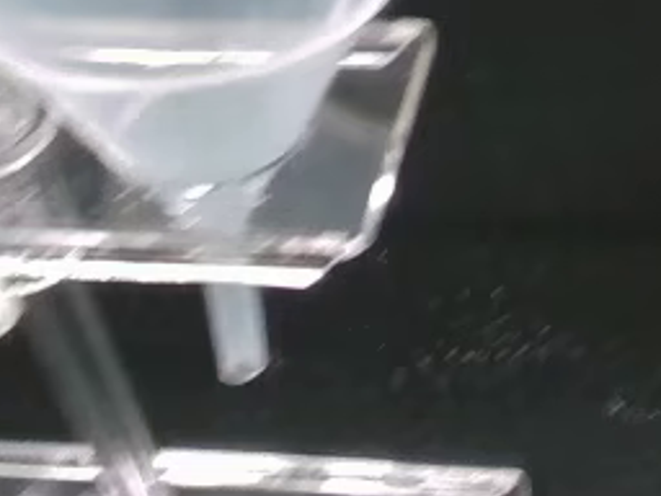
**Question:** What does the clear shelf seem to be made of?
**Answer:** Clear acrylic or similar plastic

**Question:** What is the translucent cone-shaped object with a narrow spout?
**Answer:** It is a funnel.

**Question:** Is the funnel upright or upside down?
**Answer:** It is upright, with its spout pointing down.

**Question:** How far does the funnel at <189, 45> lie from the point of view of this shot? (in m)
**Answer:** 0.342 meters

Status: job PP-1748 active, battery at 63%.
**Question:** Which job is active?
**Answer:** PP-1748

